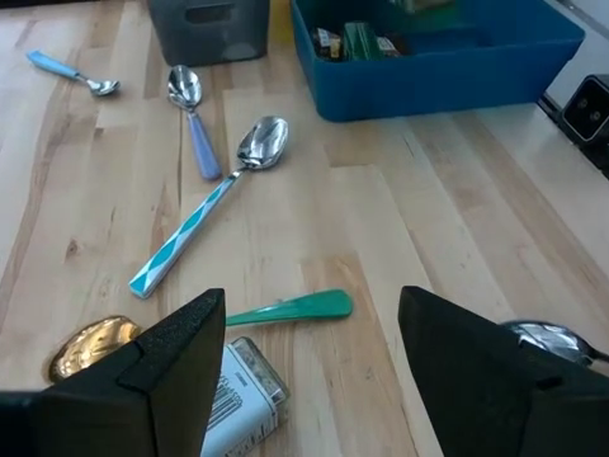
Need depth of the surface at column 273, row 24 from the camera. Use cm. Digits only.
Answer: 51.1
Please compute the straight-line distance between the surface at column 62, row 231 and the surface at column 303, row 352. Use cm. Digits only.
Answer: 21.4
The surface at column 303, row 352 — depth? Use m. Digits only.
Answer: 0.259
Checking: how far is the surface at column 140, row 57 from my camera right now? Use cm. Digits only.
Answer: 48.7
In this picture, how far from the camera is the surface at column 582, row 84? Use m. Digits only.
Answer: 0.378
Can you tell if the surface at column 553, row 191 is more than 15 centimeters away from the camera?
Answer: yes
